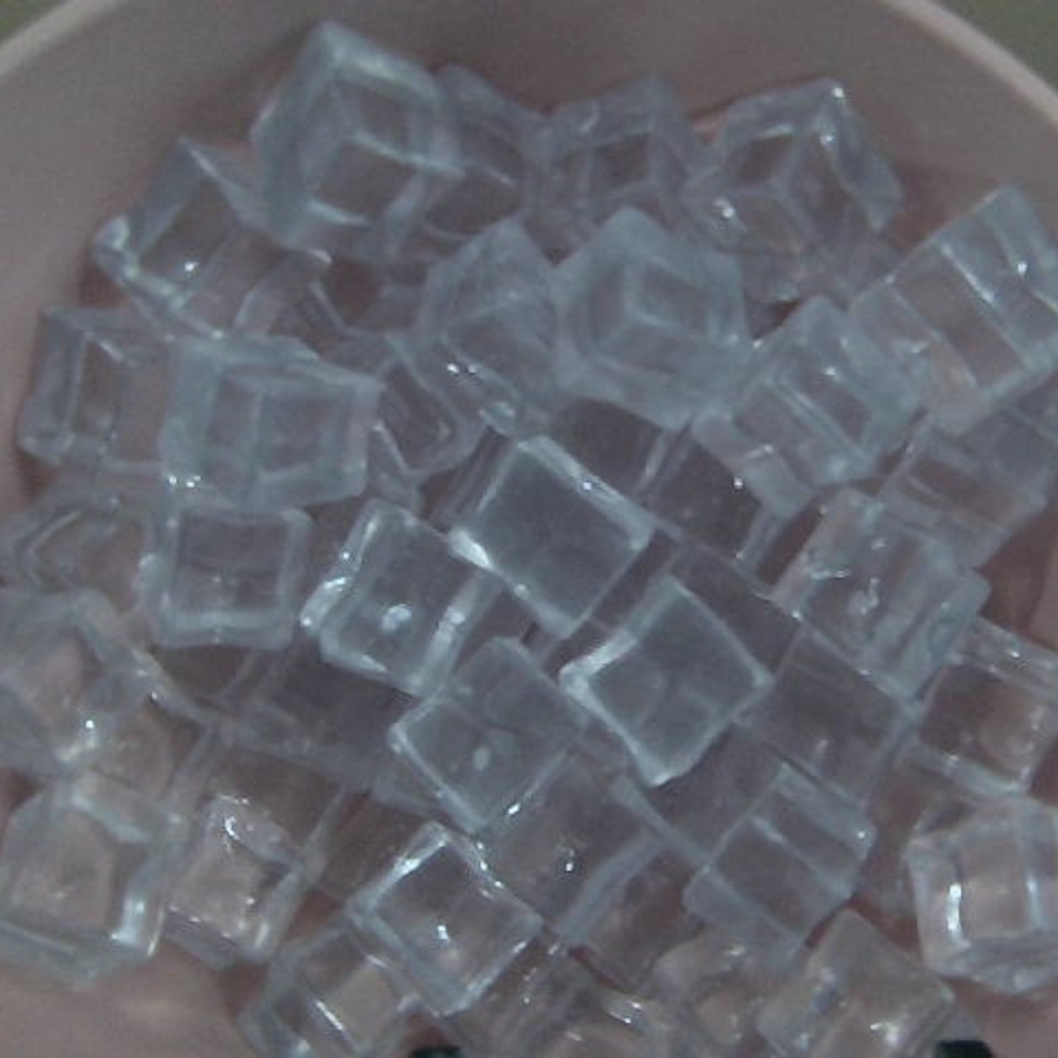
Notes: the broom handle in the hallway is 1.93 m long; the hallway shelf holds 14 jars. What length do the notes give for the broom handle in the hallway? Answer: The notes give the broom handle's length as 1.93 m.
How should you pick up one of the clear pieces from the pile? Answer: Close the gripper gently on two opposite sides of a piece near the top, as its smooth surface may slip.
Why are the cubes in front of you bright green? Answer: They aren't green; the cubes are clear and colourless.
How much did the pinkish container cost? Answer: I can't tell from a photo.
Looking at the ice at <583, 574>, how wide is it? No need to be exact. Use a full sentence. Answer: The ice at <583, 574> is approximately 26 millimeters in width.
